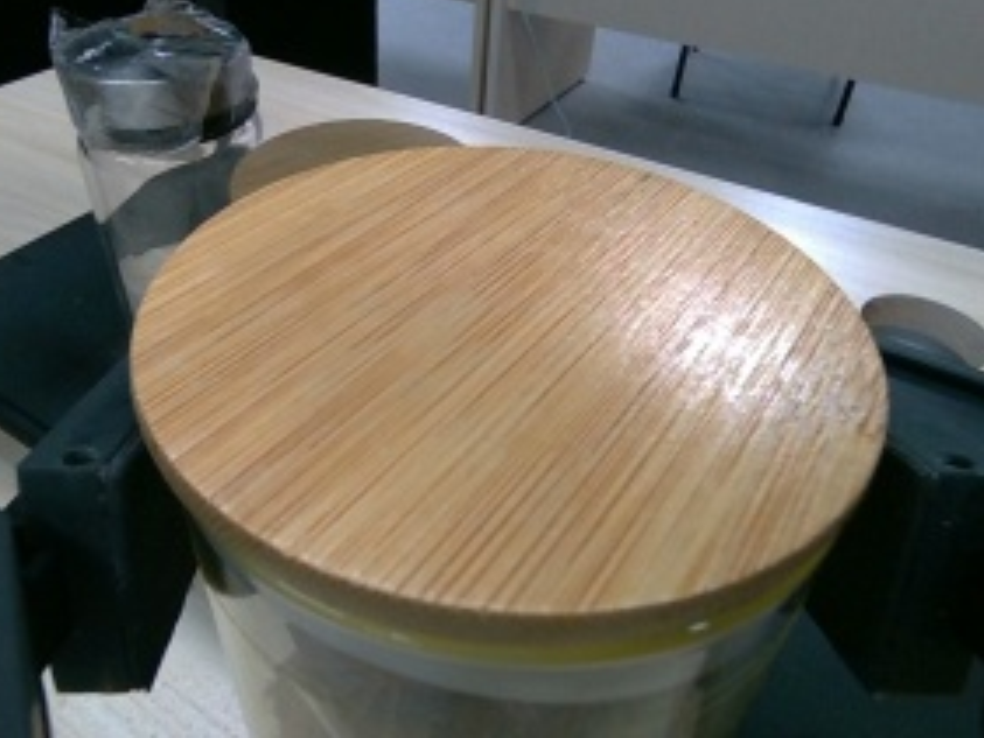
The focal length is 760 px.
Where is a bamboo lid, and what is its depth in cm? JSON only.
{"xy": [509, 372], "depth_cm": 5.7}
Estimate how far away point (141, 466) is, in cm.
6.8
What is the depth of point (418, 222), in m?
0.071
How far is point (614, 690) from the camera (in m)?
0.050
